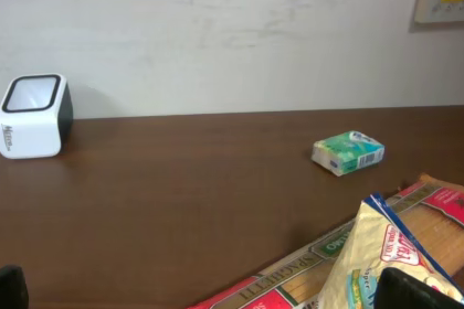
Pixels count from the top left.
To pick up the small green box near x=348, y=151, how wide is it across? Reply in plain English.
Around 8.5 cm across.
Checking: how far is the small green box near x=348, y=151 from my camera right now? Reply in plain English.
Depth: 45.1 cm.
